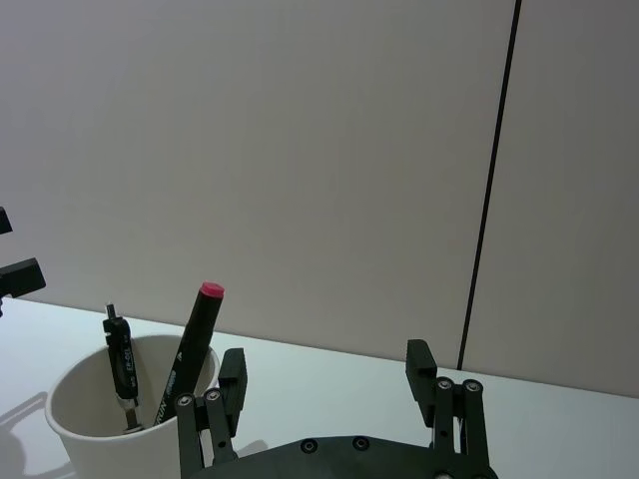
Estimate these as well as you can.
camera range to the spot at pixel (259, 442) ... 0.334 m
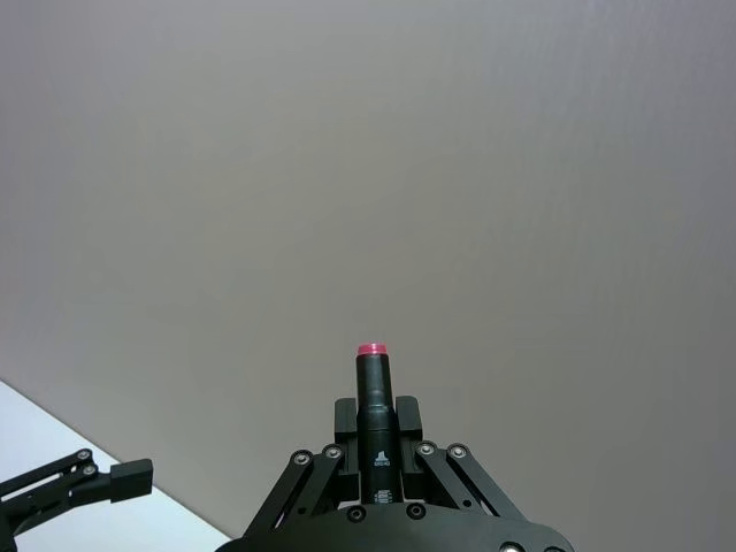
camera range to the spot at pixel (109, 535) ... 0.392 m
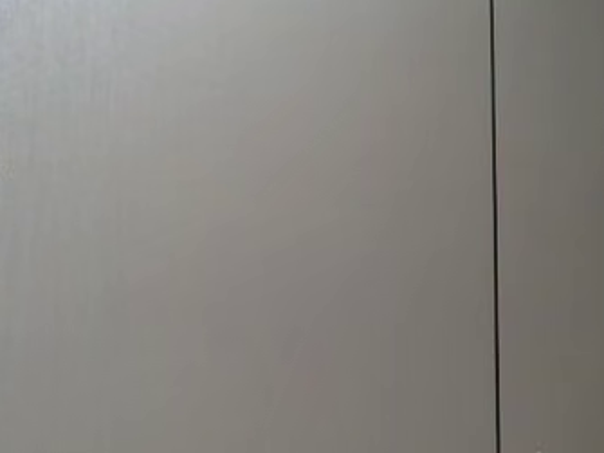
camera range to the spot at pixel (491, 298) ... 0.571 m
